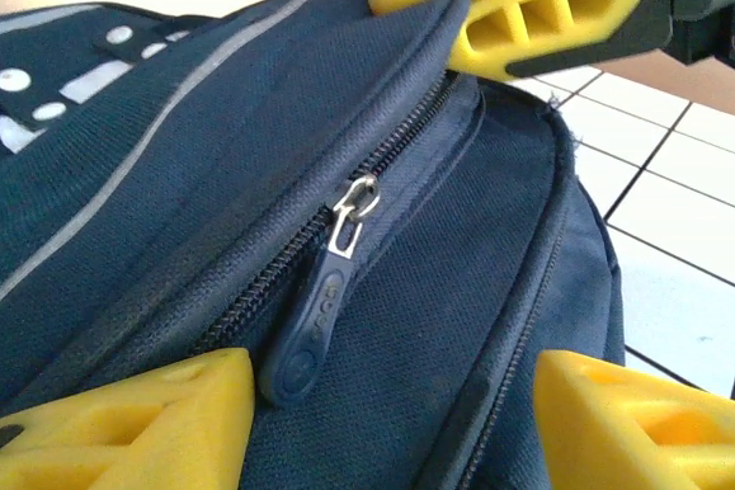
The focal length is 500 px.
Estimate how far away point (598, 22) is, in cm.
11.7
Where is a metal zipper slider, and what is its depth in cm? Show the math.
Pixel: (297, 356)
Edges: (275, 405), (374, 175)
Span in pixels = √((374 - 275)² + (405 - 175)²) = 250 px
Physical span ≈ 4.9 cm
Depth = focal length · physical span / span in pixels = 500 · 4.9 / 250 = 9.8 cm
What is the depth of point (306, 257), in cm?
10.1
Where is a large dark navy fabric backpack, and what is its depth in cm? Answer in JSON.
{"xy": [297, 215], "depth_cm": 9.8}
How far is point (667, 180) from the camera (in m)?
0.409
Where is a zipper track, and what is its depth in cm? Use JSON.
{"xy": [246, 305], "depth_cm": 9.5}
